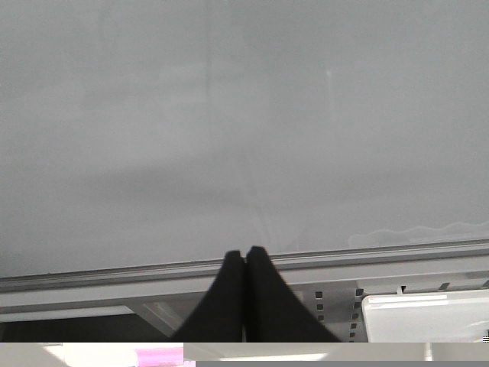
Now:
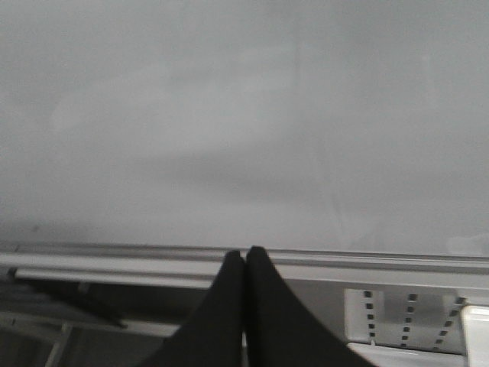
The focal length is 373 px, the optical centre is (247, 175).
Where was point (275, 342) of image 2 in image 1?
on the gripper
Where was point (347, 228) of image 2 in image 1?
[248, 235]
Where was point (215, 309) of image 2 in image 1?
on the gripper
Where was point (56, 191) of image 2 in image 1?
out of view
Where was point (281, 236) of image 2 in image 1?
[189, 248]
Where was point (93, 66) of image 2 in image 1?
out of view
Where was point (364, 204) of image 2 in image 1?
[259, 210]
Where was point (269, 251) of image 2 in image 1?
[179, 265]
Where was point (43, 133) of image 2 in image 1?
out of view
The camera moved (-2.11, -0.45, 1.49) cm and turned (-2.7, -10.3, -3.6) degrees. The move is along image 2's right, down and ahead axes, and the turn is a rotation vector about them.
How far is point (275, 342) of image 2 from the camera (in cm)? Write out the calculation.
Same point in image 1: it moves with the camera, so can't triangulate
Depth ≈ 6.8 cm
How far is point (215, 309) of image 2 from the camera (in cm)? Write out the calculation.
Same point in image 1: it moves with the camera, so can't triangulate
Depth ≈ 8.0 cm
